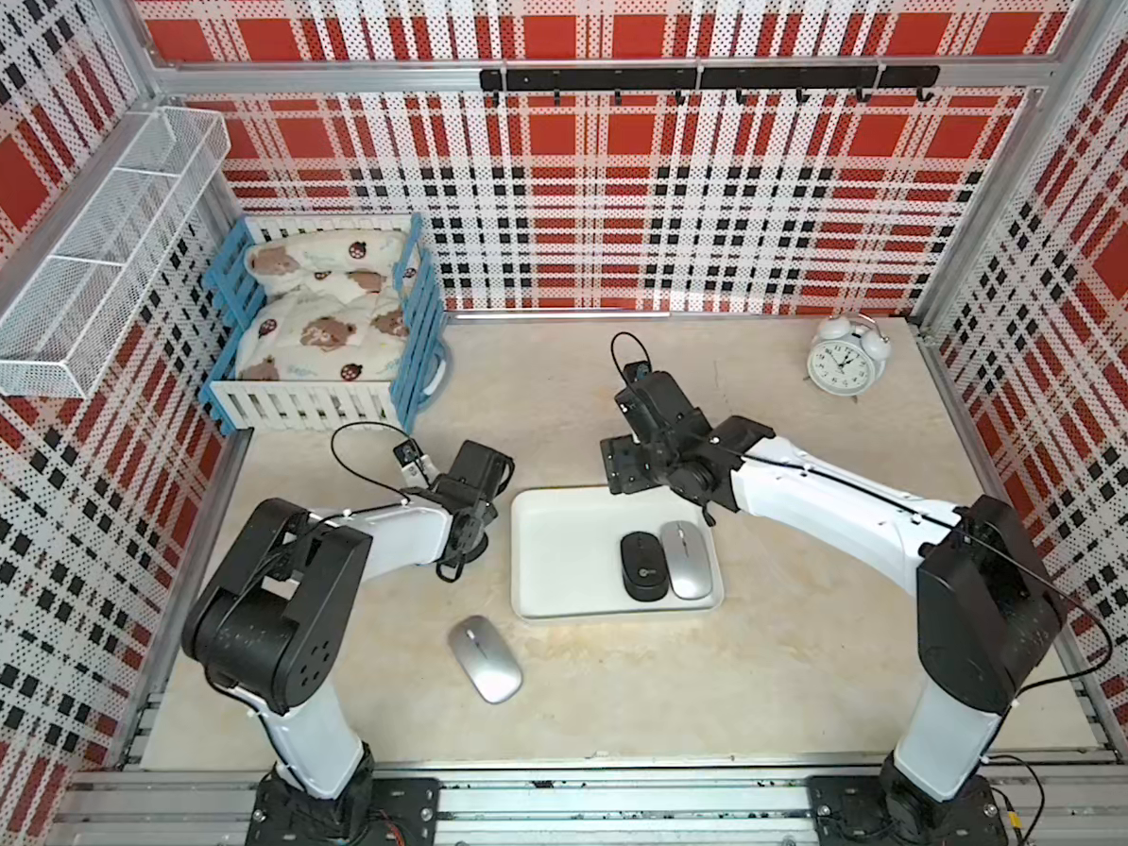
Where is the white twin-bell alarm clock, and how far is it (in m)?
(847, 358), 1.065 m
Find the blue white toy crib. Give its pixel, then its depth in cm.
(314, 321), 109.1 cm
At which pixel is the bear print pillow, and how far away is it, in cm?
(366, 262), 109.5 cm
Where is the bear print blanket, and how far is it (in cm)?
(289, 334), 108.8 cm
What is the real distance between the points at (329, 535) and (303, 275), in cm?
73.6
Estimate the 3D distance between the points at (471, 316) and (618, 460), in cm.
59.5
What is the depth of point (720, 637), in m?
0.879
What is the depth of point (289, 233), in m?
1.124
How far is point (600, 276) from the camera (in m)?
1.242
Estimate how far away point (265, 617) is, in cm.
48.7
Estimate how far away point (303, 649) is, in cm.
47.2
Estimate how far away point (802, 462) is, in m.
0.590
